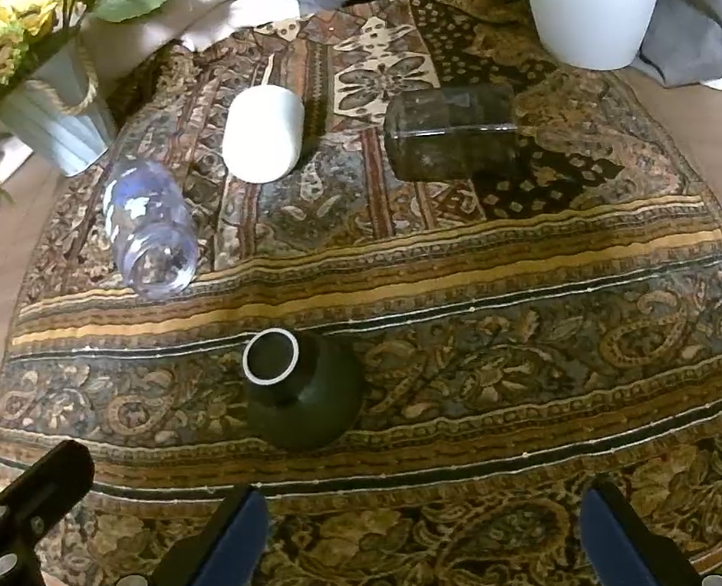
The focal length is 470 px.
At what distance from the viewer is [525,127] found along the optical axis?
0.366 m

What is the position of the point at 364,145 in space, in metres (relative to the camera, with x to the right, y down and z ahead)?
(0.001, -0.128, 0.396)

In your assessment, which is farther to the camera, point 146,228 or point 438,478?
point 146,228

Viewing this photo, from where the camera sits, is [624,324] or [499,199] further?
[499,199]

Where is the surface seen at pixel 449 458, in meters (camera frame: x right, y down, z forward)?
(0.046, 0.088, 0.237)

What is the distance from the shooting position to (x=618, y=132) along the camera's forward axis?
0.340 metres

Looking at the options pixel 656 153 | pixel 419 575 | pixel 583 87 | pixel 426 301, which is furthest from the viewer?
pixel 583 87

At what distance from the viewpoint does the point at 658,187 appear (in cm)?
30.2

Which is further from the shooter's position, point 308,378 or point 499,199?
point 499,199

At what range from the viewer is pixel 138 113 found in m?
0.573

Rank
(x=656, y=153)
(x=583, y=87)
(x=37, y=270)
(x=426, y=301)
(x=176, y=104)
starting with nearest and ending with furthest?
(x=426, y=301)
(x=656, y=153)
(x=583, y=87)
(x=37, y=270)
(x=176, y=104)

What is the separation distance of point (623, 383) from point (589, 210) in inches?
5.21

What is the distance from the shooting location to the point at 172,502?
0.262 m

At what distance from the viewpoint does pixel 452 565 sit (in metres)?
0.206

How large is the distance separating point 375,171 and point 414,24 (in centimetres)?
28.2

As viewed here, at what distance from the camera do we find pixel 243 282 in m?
0.342

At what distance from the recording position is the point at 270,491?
0.251m

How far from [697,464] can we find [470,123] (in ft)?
0.850

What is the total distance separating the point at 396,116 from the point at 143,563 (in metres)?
0.348

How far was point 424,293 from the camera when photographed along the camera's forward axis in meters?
0.299

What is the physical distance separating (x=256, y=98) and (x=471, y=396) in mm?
291

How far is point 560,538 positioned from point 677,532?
6.6 centimetres

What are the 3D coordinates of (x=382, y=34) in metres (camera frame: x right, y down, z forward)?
(0.016, -0.317, 0.516)
